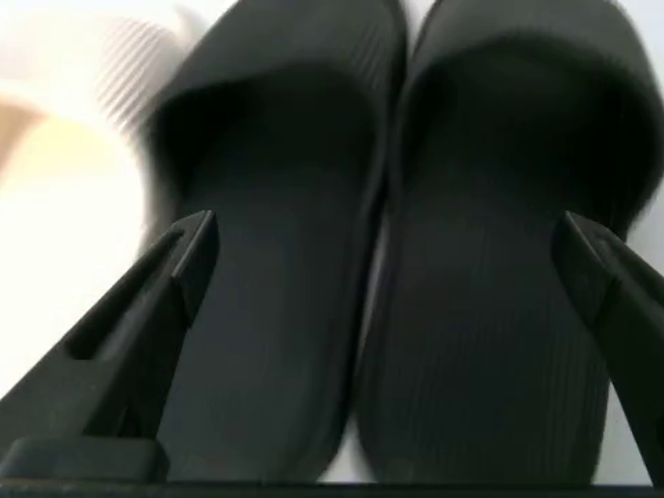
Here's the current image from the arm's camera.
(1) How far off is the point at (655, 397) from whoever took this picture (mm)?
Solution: 79 mm.
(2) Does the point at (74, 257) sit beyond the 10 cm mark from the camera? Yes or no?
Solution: Yes.
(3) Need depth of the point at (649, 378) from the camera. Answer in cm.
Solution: 8.1 cm.
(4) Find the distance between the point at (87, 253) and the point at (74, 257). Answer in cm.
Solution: 0.8 cm.
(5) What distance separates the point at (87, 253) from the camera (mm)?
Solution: 232 mm.
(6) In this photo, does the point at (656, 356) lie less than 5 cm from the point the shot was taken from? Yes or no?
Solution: No.
